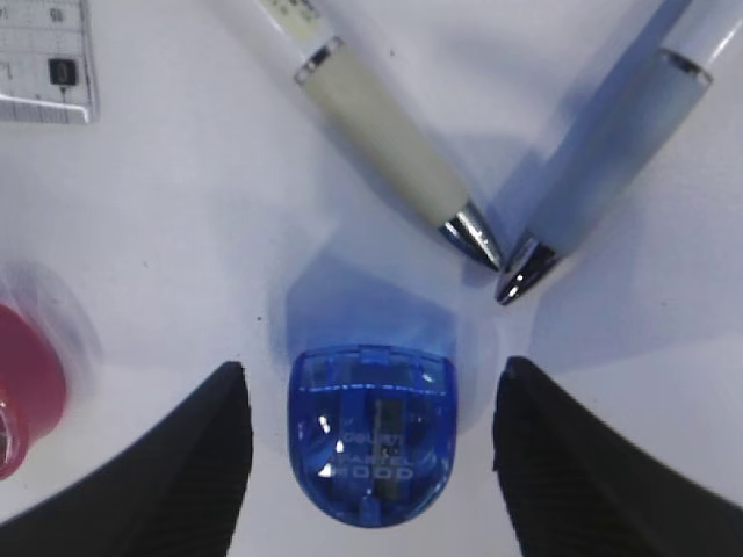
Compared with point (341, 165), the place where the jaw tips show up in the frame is lower.
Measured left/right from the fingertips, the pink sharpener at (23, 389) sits 76 mm left.
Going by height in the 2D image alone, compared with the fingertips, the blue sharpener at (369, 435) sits lower.
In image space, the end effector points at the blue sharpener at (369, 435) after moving down.
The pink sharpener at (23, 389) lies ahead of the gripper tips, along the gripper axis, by 6 mm.
